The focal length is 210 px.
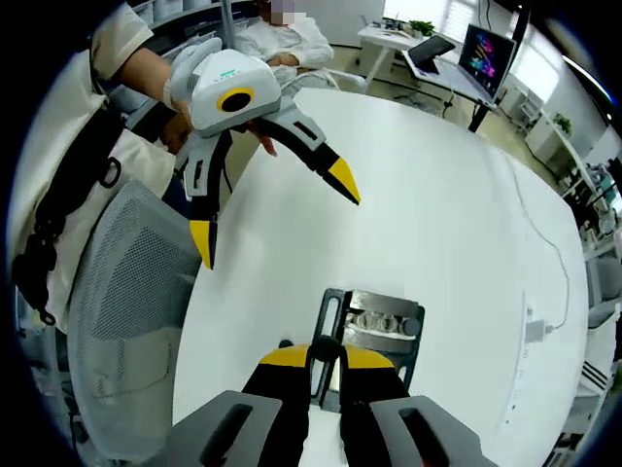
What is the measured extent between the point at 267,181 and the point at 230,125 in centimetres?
17.5

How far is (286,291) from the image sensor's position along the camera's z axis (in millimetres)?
256

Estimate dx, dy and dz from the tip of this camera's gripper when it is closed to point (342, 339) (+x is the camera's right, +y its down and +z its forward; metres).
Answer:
(0.018, 0.033, 0.072)

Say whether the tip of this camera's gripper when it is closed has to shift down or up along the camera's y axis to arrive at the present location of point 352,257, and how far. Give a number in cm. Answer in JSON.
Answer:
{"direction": "up", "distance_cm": 4.8}

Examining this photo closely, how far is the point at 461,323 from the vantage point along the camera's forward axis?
240 mm

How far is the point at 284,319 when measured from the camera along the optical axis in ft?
0.797

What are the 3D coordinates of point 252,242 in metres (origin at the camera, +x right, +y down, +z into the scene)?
(-0.097, -0.006, 0.279)

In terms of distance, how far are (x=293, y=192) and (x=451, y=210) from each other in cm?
27.3

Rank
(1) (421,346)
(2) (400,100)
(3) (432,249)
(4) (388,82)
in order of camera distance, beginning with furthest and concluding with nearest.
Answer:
(4) (388,82)
(2) (400,100)
(3) (432,249)
(1) (421,346)

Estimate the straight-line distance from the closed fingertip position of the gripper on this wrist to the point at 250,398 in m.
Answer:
0.080

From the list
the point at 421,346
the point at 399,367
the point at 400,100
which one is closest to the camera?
the point at 399,367

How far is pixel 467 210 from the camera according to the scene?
31.1cm

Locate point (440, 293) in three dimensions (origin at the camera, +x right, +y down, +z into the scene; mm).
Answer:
(173, 66, 257)

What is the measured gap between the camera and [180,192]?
0.989ft

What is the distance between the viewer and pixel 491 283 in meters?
0.261

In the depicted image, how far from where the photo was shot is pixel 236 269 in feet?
0.867

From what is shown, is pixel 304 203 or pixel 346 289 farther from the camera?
pixel 304 203

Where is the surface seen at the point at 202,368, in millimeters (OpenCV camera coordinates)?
(-161, 165, 211)

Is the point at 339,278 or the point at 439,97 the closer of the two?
the point at 339,278

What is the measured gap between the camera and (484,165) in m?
0.365

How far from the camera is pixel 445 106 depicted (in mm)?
658

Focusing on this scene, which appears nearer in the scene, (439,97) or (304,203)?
(304,203)

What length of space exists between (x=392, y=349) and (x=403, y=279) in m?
0.105

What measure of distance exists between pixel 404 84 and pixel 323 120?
277.8 cm

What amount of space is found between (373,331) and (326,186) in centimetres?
22.4

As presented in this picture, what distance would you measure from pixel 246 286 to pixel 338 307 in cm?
12.3

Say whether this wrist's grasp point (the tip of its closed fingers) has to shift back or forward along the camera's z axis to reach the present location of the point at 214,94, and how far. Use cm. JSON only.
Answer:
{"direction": "back", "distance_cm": 2.9}
